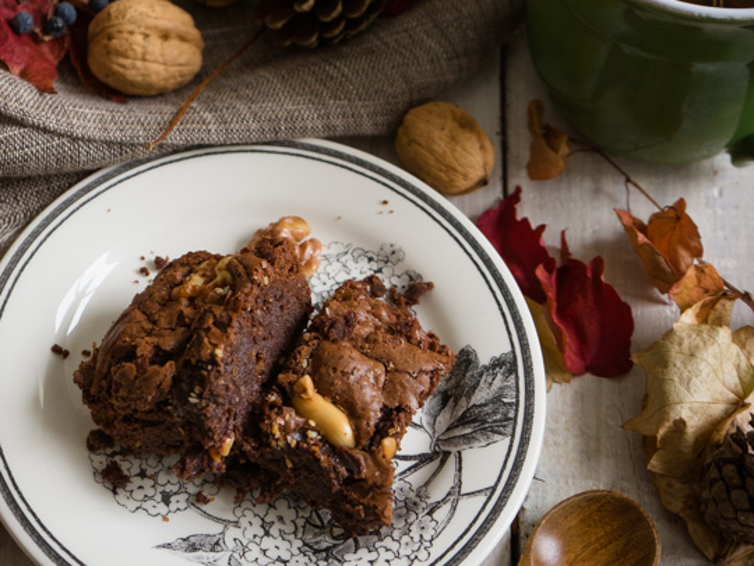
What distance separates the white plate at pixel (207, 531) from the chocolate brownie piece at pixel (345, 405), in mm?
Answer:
58
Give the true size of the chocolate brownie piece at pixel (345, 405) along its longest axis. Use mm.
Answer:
69
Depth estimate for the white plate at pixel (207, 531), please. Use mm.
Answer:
519
